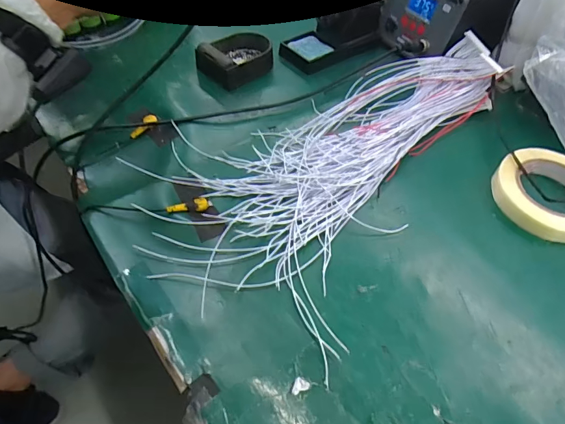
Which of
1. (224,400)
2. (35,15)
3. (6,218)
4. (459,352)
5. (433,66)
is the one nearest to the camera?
(224,400)

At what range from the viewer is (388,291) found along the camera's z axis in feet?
1.234

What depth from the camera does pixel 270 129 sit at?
50.0 cm

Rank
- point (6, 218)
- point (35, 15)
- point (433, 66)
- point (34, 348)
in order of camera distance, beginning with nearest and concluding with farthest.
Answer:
point (35, 15), point (433, 66), point (6, 218), point (34, 348)

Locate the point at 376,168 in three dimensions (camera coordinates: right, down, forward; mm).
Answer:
(102, -47, 441)

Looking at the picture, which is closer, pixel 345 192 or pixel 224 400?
pixel 224 400

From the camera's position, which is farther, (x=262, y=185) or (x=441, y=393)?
(x=262, y=185)

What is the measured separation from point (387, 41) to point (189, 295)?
0.491m

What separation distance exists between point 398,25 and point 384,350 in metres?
0.478

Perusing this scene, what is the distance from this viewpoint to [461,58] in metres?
0.548

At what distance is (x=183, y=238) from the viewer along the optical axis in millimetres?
395

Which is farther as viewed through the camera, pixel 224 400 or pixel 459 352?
pixel 459 352

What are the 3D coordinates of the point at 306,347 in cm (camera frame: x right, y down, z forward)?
(2.0, 11.2, 33.8)

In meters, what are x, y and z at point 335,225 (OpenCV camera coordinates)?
(0.053, 0.014, 0.411)

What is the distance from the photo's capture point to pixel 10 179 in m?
0.704

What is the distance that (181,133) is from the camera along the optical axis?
486 mm

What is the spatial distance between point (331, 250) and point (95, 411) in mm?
836

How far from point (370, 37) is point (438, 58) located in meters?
0.122

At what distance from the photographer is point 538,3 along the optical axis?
0.499 metres

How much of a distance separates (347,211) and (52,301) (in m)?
0.696

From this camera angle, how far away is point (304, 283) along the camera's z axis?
1.225ft

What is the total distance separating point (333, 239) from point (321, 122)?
16.5 cm

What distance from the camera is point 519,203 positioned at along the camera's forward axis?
42.6 cm
